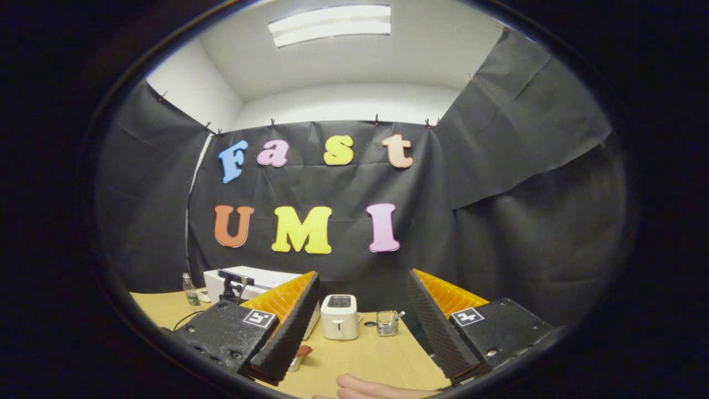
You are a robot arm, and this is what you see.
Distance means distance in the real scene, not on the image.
The distance separating the point at (370, 107) and the point at (273, 192) is roughly 1.385 m.
The scene depth at the point at (459, 85) is 1.706 m.
The camera is separated from the point at (285, 95) by 1.758 m.
The distance of the point at (256, 159) from the point at (459, 85) is about 2.858 m.
Going straight from the point at (285, 95) to the point at (479, 247) covers 2.622 m.
The point at (444, 148) lies at roughly 1.038 m from the camera.
The camera's distance to the point at (256, 159) comes out to 1.080 m.
Seen from the camera, the point at (273, 192) lies at a depth of 1.039 m.
